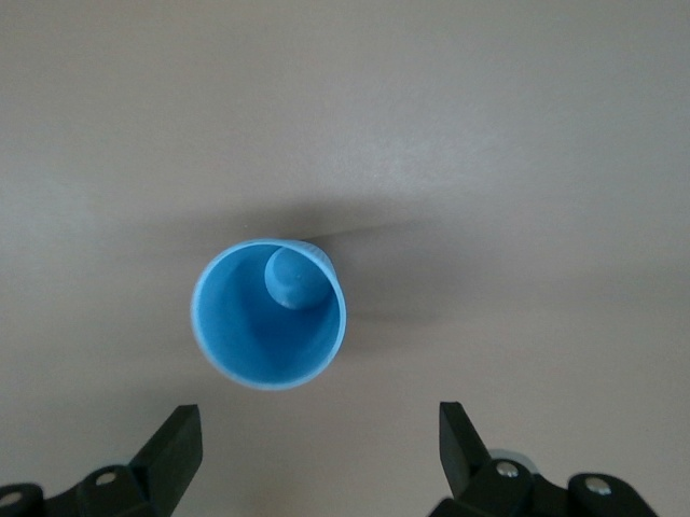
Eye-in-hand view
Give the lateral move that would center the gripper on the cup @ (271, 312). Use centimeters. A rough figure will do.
5cm to the left
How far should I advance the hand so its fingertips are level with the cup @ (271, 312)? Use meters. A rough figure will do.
Approximately 0.16m
